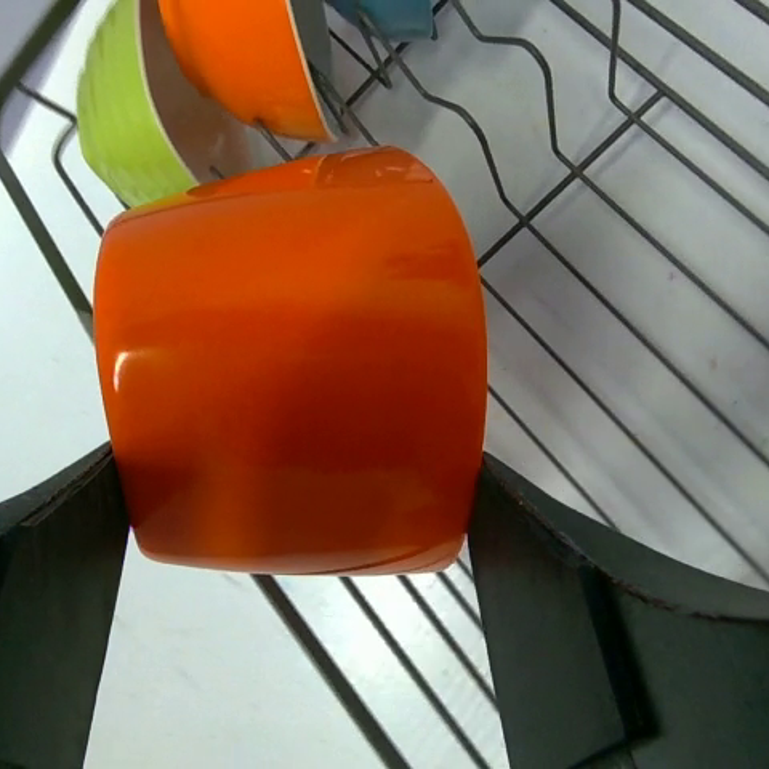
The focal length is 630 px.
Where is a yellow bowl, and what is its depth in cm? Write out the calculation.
Pixel: (157, 136)
Edges: (84, 152), (188, 80)
Size in pixels = sqrt((188 - 84)^2 + (152 - 80)^2) = 126 px
True size: about 5.3 cm
Distance from the camera = focal length * true size / size in pixels = 630 * 5.3 / 126 = 26.5 cm
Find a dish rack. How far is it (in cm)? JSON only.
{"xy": [638, 156], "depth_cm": 27.7}
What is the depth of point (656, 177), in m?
0.273
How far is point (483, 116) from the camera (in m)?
0.306
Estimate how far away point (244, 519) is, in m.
0.135
